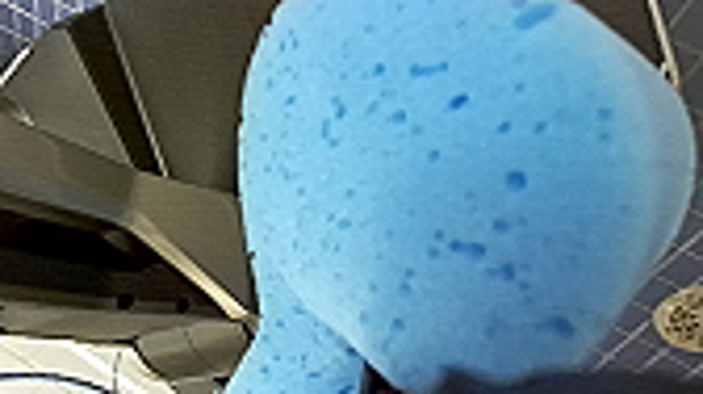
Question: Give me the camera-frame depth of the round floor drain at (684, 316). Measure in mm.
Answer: 541 mm

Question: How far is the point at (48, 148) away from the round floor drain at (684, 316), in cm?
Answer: 77.4 cm

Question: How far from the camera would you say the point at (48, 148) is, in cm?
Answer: 17.2 cm

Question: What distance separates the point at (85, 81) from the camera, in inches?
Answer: 14.2 in

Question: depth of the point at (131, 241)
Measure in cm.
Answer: 20.8 cm

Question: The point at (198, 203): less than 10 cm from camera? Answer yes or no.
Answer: no

